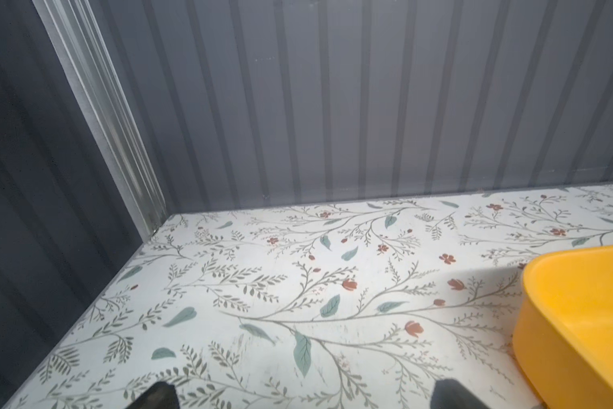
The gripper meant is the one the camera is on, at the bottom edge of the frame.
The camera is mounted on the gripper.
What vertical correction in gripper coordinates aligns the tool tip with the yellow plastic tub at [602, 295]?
4.1 centimeters down
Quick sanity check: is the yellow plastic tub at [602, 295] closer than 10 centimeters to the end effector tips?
no
